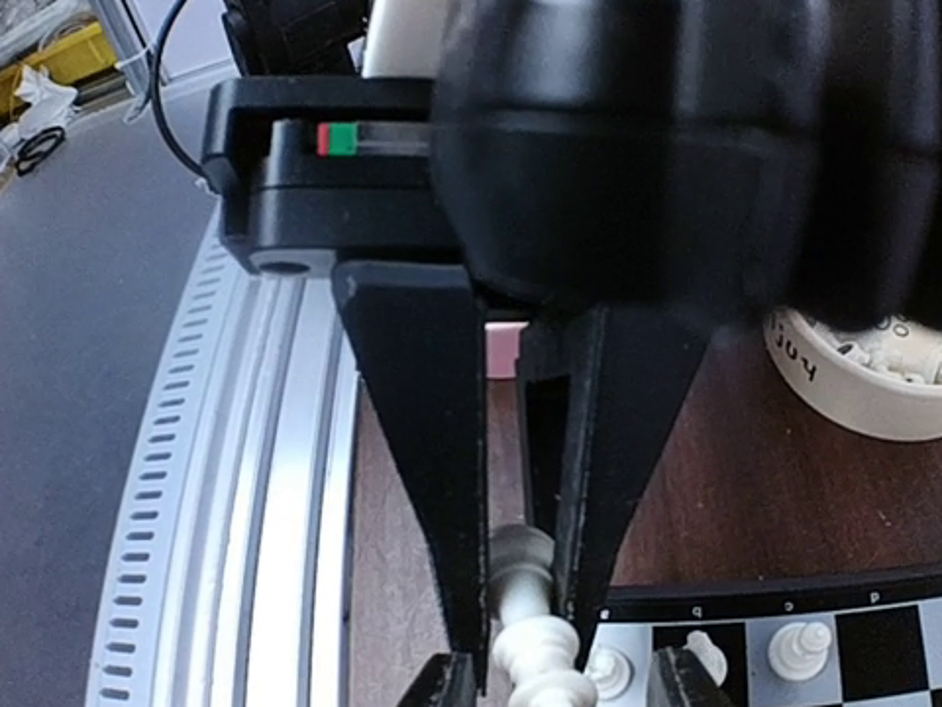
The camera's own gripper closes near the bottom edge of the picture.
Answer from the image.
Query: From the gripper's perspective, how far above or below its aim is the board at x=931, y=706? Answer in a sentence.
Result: The up/down move of the end effector in its own frame that lines it up with the board is 9.6 centimeters down.
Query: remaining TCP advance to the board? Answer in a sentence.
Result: Only counting the approach direction, the board is forward of the fingertip plane by 4.4 centimeters.
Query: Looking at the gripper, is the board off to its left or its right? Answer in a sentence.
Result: In the photo, the board is found to the right of the gripper.
